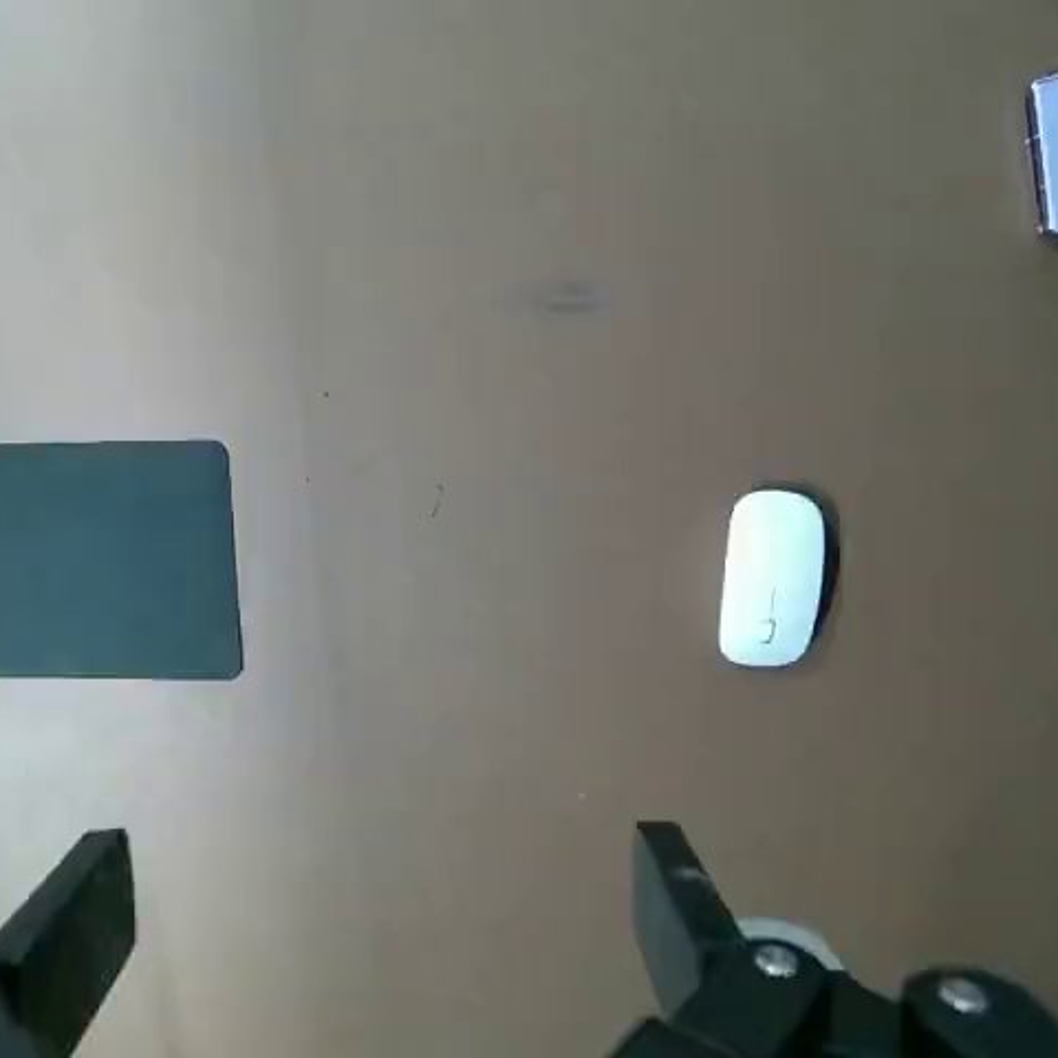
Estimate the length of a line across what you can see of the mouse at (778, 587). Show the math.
Actual size: about 11.3 cm
Opposite edges: (770, 667), (789, 487)
Apparent size = sqrt((789 - 770)^2 + (667 - 487)^2) = 181 px
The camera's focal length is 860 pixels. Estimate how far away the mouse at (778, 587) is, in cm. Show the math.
Distance = focal length * actual size / apparent size = 860 * 11.3 / 181 = 53.7 cm
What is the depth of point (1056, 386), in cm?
50.4
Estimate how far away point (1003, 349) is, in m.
0.50
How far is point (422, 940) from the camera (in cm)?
60.3
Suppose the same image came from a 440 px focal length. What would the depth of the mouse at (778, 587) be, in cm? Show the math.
Distance = focal length * actual size / apparent size = 440 * 11.3 / 181 = 27.5 cm
